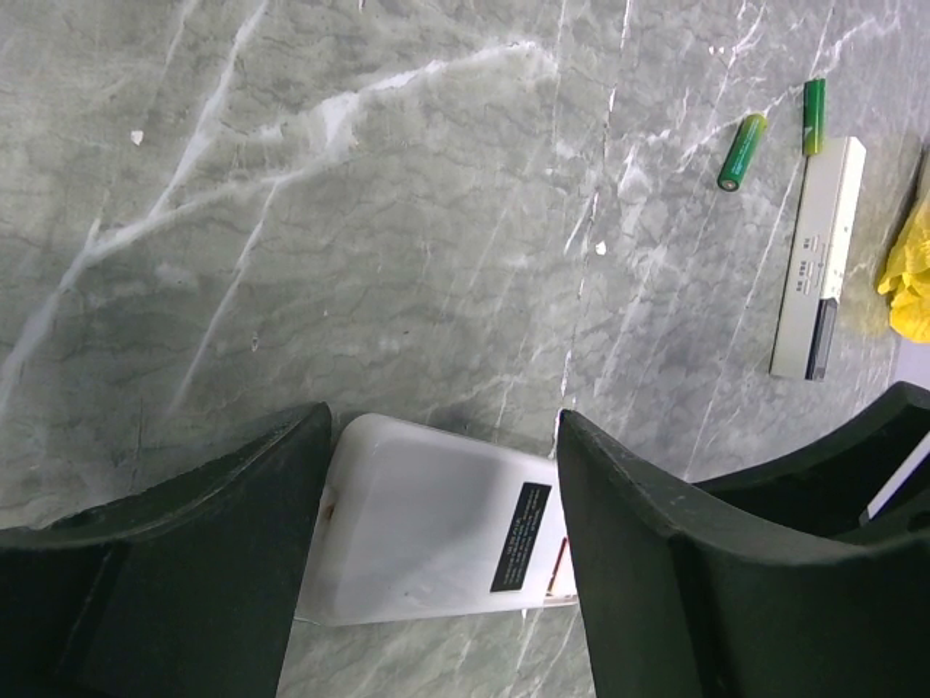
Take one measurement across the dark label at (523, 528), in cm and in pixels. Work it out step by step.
Physical size ≈ 3.6 cm
Edges: (505, 590), (537, 484)
Size in pixels = √((537 - 505)² + (590 - 484)²) = 111 px
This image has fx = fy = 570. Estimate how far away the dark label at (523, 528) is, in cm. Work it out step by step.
Distance = focal length × physical size / size in pixels = 570 × 3.6 / 111 = 18.5 cm
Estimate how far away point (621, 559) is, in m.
0.088
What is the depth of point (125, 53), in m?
0.112
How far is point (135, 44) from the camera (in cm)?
11.3
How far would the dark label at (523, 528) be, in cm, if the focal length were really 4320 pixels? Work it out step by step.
Distance = focal length × physical size / size in pixels = 4320 × 3.6 / 111 = 140.1 cm
